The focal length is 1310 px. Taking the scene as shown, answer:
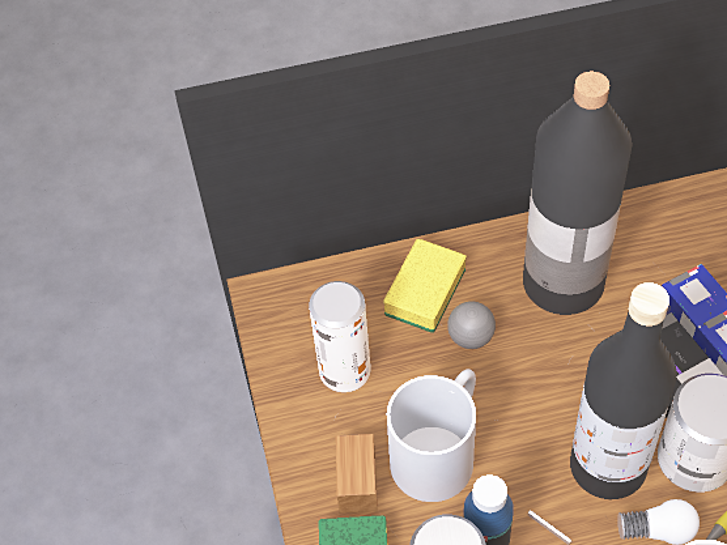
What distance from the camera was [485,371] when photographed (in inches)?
53.03

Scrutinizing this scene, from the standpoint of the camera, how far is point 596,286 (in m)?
1.354

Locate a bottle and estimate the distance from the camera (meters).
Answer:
[490, 515], 1.150 meters

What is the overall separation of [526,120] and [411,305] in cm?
34.4

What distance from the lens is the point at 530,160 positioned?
1.650 meters

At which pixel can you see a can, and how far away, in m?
(340, 336), 1.245 m

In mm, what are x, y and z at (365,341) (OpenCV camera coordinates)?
(2, 68, 1285)

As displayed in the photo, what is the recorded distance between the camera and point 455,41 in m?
1.451

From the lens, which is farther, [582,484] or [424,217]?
[424,217]

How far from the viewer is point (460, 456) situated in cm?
120.9

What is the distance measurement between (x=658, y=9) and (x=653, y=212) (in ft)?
0.759

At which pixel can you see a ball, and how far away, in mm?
(471,324), 1325 mm

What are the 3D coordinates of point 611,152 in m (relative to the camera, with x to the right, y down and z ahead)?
(0.223, -0.108, 1.181)

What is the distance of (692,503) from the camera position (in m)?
1.255

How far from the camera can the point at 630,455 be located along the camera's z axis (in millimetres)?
1182

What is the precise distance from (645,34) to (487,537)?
645 mm

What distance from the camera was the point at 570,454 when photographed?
128.7 centimetres

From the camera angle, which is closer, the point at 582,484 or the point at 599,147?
the point at 599,147

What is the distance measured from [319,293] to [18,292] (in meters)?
1.463
